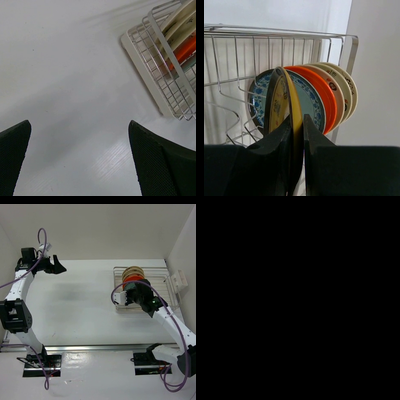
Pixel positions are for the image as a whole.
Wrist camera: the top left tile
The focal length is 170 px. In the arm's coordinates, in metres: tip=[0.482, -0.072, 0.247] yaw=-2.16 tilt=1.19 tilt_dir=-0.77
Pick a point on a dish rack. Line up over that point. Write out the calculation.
Dish rack: at (153, 73)
Spot straight below the gripper: (38, 138)
Error right in the picture ≈ 0.318 m
Error up in the picture ≈ 0.203 m
Picture right, in the arm's axes = (cos(yaw), sin(yaw)) = (cos(-2.16), sin(-2.16)) = (-0.556, -0.831)
Picture up, in the arm's axes = (-sin(yaw), cos(yaw)) = (0.831, -0.556)
Move = error right × picture right + error up × picture up = 0.318 × (-0.556, -0.831) + 0.203 × (0.831, -0.556) = (-0.008, -0.377) m
Target = tip + move = (0.482, -0.072) + (-0.008, -0.377) = (0.474, -0.449) m
Distance to move = √((-0.008)² + (-0.377)²) = 0.377 m
Lined up already (within 0.02 m)? 0.377 ≥ 0.02, so no
